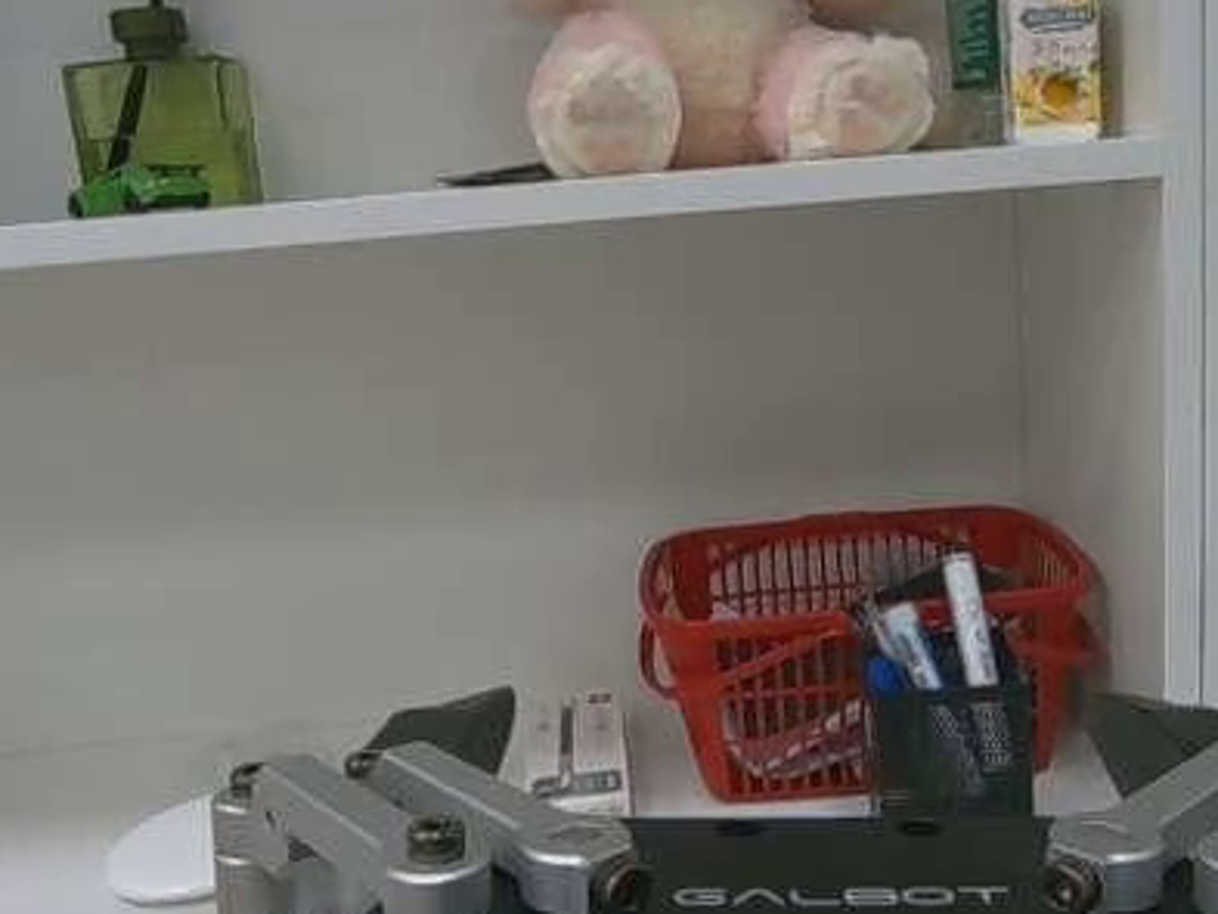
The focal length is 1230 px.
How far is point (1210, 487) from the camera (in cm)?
57.1
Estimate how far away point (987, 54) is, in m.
0.613
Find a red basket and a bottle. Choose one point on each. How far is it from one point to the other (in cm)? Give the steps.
Red basket: at (751, 633), depth ≈ 61.7 cm
Bottle: at (159, 113), depth ≈ 69.6 cm
Difference across the image ≈ 44.3 cm
Depth difference = 69.6 - 61.7 = 7.9 cm
Distance = √(difference across the image² + depth difference²) = √(44.3² + 7.9²) = 45.0 cm
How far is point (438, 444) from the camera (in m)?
0.784
